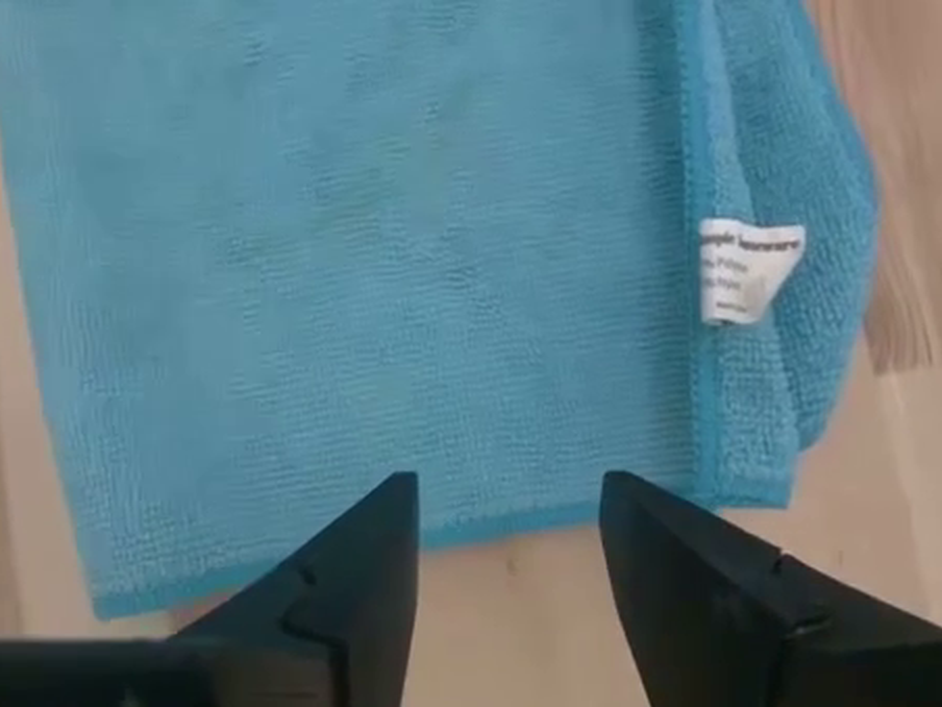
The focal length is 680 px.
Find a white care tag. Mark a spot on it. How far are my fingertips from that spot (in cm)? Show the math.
Where the fingertips would meet: at (511, 494), depth ≈ 10.9 cm
White care tag: at (747, 265), depth ≈ 15.0 cm
Ahead = object depth - fingertip depth = 15.0 - 10.9 = 4.1 cm
Right of the fingertips ≈ 5.6 cm
Down from the fingertips ≈ -4.4 cm
Total distance = √(ahead² + right² + down²) = √(4.1² + 5.6² + (-4.4)²) = 8.2 cm
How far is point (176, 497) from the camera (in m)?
0.163
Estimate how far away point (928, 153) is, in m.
0.163
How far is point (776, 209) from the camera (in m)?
0.162
